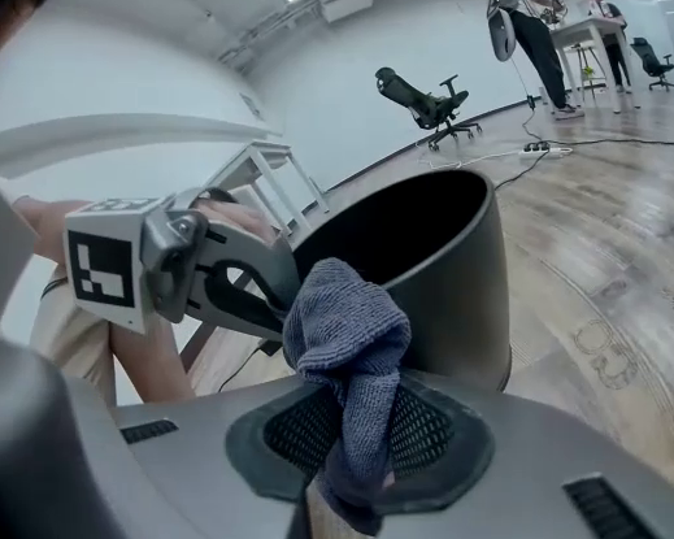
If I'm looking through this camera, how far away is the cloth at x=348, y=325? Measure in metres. Approx. 0.082 metres
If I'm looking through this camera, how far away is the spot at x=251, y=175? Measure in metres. Approx. 1.551 metres
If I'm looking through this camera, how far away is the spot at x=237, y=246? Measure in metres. Approx. 0.137 metres
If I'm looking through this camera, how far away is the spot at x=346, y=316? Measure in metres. Approx. 0.085 metres
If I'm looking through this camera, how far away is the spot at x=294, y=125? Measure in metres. Approx. 3.022 metres
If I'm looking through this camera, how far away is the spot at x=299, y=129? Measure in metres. Approx. 3.056 metres
